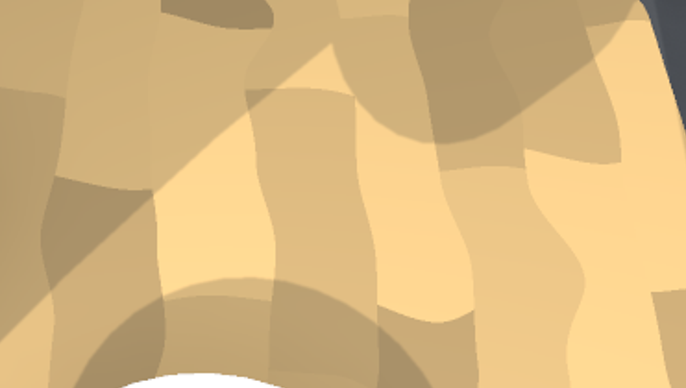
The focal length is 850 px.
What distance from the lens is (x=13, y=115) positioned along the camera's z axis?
0.254 m

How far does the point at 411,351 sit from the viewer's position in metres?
0.249

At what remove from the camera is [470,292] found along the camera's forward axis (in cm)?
26.4

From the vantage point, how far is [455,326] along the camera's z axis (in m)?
0.257

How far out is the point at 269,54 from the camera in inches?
11.49

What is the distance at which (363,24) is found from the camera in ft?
1.014
